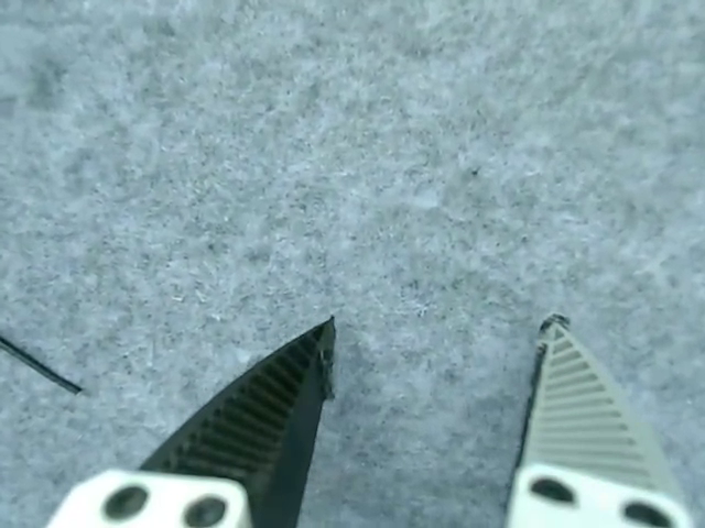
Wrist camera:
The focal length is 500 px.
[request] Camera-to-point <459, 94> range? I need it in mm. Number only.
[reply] 114
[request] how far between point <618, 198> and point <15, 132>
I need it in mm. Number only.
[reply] 150
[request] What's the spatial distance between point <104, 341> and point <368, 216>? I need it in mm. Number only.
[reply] 83
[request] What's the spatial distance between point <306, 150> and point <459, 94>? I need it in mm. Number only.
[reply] 38
